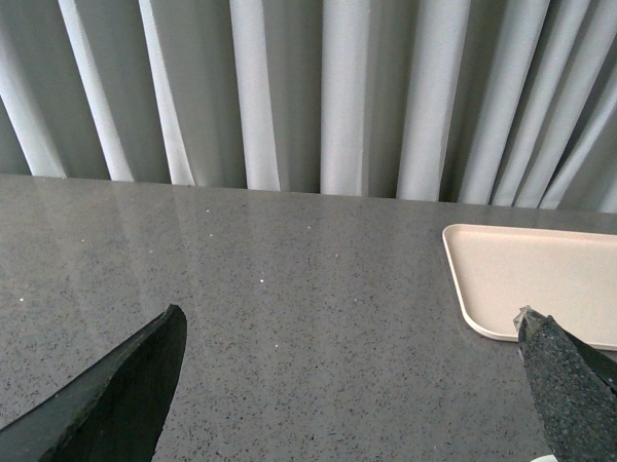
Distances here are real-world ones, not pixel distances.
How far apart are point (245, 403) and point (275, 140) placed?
418 mm

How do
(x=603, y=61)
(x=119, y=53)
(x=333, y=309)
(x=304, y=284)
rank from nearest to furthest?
(x=333, y=309) < (x=304, y=284) < (x=603, y=61) < (x=119, y=53)

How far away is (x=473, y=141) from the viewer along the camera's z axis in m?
0.627

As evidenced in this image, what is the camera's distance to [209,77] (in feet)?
2.112

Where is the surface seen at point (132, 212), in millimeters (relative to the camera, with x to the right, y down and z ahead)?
(-276, -30, 644)

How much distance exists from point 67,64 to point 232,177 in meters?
0.316

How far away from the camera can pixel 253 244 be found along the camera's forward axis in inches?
22.08

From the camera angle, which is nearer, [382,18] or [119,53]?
[382,18]

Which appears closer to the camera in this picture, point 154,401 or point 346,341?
point 154,401

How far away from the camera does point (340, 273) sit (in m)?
0.506

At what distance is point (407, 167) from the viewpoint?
667 mm

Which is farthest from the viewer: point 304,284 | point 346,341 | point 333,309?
point 304,284

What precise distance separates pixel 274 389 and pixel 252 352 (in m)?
0.048

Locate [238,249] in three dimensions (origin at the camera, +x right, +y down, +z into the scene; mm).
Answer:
(-94, 26, 551)

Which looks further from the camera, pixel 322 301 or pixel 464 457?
pixel 322 301

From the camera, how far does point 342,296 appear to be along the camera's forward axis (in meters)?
0.469

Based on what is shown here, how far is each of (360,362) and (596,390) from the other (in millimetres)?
329

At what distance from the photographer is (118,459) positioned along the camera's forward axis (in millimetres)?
72

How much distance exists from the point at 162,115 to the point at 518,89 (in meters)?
0.522

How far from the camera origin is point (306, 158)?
0.703 metres

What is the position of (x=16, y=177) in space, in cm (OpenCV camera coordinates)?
(-53.7, -9.9, 75.4)

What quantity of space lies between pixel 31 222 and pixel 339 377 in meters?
0.533

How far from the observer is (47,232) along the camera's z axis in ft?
1.947
